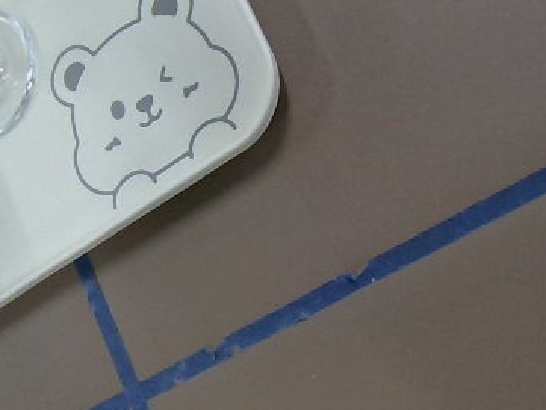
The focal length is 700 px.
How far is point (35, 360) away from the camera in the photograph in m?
0.383

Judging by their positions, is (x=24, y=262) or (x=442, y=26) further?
(x=24, y=262)

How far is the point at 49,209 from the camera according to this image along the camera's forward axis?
1.264 ft

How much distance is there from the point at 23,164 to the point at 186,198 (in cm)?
10.5

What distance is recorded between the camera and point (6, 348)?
393mm

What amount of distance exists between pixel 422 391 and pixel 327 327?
2.01 inches

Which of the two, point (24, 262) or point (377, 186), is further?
point (24, 262)

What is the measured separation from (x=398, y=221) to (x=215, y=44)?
0.125m

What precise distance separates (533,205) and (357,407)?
0.115m

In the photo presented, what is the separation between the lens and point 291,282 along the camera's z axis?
0.319m

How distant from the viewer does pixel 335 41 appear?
0.321 meters

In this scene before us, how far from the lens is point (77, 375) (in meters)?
0.370

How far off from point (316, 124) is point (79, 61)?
14.1 cm

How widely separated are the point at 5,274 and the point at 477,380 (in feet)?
0.848

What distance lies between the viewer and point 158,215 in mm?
355

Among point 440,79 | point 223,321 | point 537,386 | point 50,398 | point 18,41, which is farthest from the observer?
point 18,41

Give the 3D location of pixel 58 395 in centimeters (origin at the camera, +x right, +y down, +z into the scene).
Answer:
(-11.2, 10.0, 37.5)

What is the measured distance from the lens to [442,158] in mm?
293

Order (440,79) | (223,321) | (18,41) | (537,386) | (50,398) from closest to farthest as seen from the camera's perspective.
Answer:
1. (537,386)
2. (440,79)
3. (223,321)
4. (50,398)
5. (18,41)

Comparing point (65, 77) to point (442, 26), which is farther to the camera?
point (65, 77)

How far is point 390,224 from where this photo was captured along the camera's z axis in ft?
0.984

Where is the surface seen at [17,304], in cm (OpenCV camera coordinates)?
(-13.7, 5.4, 39.2)

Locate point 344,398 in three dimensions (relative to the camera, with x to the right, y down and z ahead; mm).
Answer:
(31, 85, 302)
